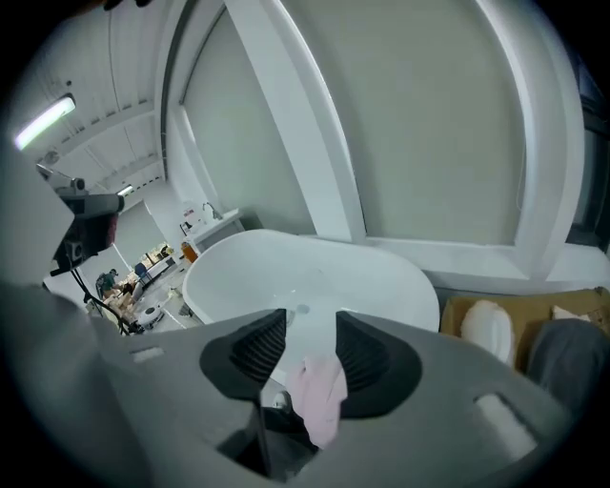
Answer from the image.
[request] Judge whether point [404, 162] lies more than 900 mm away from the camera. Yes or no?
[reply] no
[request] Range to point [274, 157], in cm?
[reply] 89.8 cm
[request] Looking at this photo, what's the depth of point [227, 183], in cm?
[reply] 144.8 cm
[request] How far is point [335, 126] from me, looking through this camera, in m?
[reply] 0.555 m
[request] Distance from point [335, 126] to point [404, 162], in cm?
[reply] 34.8 cm
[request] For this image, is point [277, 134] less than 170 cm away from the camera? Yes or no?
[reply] yes
